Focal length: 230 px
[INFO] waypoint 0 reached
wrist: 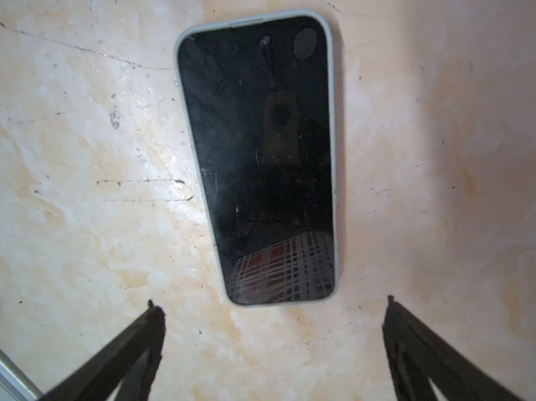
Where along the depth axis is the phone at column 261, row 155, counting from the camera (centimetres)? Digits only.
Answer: 12.1
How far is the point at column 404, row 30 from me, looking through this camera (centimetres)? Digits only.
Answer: 10.6
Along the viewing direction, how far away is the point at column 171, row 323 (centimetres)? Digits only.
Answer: 16.8
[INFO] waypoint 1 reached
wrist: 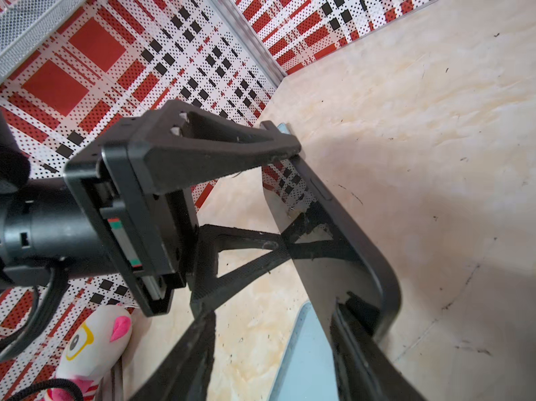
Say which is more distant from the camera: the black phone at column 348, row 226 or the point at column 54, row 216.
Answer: point at column 54, row 216
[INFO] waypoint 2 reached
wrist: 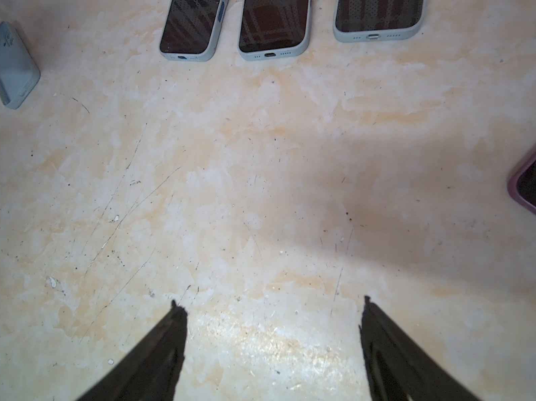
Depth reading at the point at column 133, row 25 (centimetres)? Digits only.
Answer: 29.8
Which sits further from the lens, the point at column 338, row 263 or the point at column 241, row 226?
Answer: point at column 241, row 226
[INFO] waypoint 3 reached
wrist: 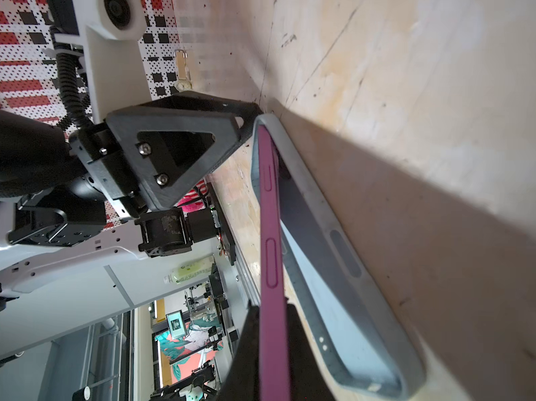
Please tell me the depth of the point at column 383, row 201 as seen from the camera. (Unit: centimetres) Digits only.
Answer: 7.8
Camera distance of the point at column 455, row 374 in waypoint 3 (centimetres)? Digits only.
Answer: 7.1
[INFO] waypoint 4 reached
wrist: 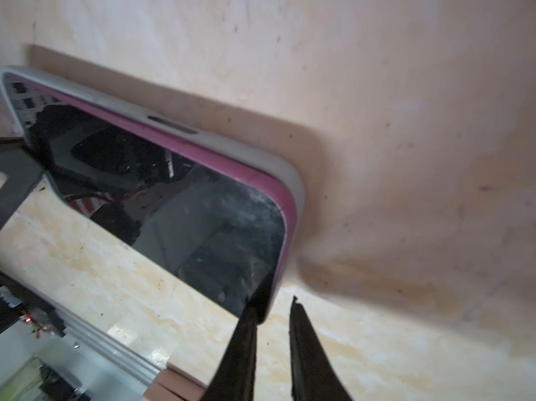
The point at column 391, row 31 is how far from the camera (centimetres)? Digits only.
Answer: 5.1
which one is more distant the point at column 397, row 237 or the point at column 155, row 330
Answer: point at column 155, row 330
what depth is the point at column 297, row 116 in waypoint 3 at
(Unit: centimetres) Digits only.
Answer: 11.7
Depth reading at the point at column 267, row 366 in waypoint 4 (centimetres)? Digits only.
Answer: 15.4
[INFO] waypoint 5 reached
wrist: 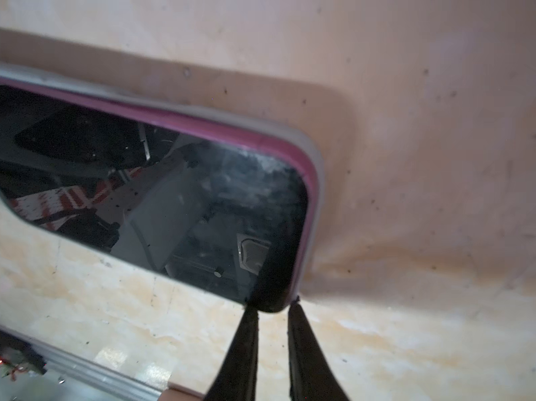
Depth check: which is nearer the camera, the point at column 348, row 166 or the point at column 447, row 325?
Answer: point at column 348, row 166
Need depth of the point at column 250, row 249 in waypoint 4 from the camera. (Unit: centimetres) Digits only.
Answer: 7.9
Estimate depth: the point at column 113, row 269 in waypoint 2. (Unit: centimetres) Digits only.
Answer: 25.8
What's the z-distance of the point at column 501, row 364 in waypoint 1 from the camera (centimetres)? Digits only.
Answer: 11.8
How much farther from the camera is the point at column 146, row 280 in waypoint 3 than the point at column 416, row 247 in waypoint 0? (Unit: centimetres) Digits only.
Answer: 82.5
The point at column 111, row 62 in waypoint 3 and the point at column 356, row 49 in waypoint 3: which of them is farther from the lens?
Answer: point at column 111, row 62 in waypoint 3
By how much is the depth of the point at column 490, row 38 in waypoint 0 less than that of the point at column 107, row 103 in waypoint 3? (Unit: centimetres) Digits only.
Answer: 5.6
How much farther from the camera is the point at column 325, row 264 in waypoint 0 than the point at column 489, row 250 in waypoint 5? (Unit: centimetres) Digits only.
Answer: 7.1
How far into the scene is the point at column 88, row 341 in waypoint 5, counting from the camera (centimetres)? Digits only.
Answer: 22.3
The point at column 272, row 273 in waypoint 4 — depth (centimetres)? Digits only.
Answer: 8.0
